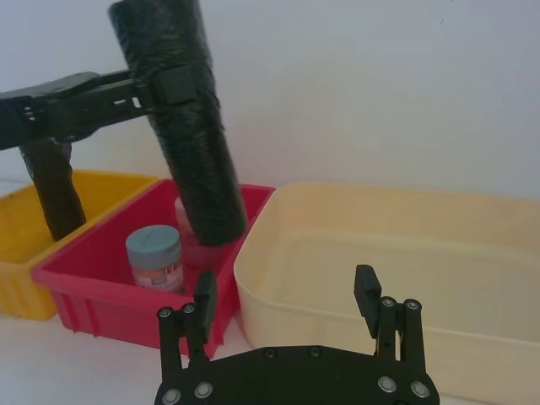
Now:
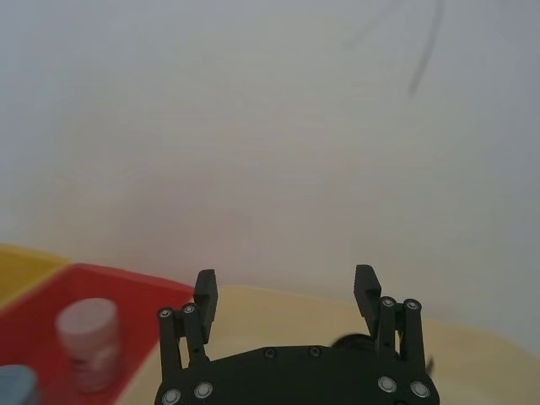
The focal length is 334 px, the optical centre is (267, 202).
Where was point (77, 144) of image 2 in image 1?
hidden
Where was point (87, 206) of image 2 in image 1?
hidden
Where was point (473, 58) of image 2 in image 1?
out of view
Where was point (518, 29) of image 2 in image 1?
out of view
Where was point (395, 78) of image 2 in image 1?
out of view
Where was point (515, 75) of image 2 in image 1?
out of view
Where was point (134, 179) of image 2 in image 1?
[243, 105]
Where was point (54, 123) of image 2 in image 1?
hidden
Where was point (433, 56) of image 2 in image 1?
out of view
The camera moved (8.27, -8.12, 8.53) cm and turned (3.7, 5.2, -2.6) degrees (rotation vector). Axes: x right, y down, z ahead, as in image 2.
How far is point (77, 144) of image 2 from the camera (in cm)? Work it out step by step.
In image 1: hidden, so can't triangulate
Depth by eye ≈ 37.7 cm
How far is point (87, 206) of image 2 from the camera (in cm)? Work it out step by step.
In image 1: hidden, so can't triangulate
Depth by eye ≈ 41.1 cm
